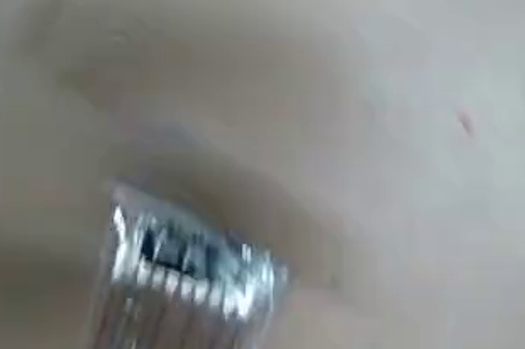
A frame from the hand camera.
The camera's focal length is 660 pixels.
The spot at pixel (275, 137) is 0 inches above the work surface.
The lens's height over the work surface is 10 inches.
